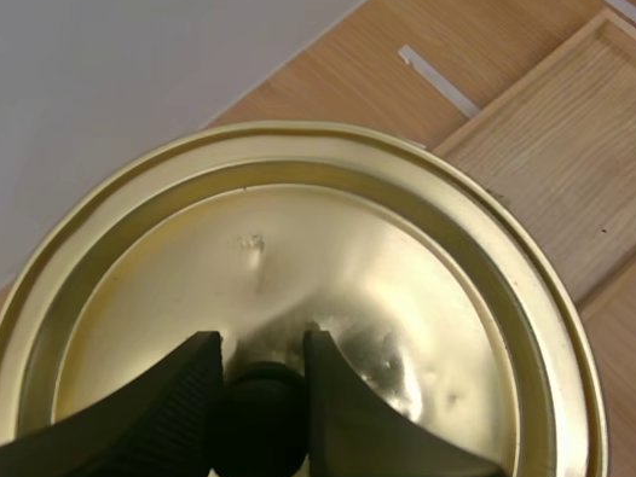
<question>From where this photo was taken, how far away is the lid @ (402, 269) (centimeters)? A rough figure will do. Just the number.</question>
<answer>14</answer>
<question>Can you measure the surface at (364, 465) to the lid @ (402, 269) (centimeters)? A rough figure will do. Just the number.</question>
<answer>9</answer>
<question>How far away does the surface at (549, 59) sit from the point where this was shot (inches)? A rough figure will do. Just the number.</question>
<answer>19</answer>
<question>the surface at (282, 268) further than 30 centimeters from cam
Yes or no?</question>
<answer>No.</answer>
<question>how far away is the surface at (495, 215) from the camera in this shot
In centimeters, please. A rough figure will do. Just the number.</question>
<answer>14</answer>
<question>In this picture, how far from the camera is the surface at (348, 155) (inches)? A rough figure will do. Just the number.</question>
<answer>6</answer>
